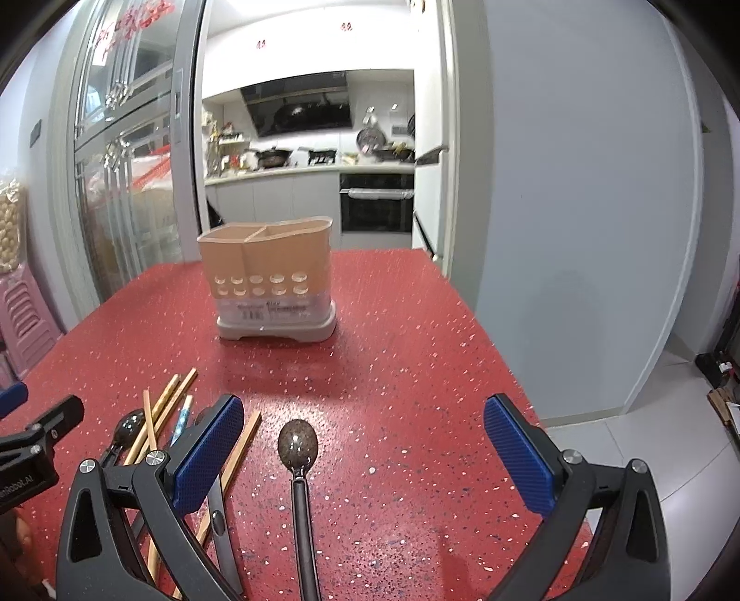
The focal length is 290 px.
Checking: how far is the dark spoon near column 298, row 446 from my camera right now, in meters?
It's 0.198 m away.
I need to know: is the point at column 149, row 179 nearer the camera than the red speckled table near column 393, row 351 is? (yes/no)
No.
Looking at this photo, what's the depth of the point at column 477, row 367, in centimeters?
Depth: 27.9 cm.
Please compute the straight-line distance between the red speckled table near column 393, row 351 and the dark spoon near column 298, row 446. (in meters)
approx 0.153 m
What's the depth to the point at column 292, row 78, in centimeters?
Approximately 155.3 cm.
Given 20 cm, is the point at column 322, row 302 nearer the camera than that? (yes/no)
No.
